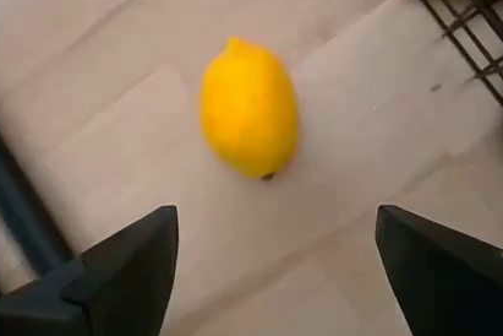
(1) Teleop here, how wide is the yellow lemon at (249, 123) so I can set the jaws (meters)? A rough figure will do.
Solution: To fit around the yellow lemon at (249, 123), the fingers should spread 0.05 m.
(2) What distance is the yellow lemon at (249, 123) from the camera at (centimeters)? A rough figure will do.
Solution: Measured from the camera, the yellow lemon at (249, 123) is 18 cm away.
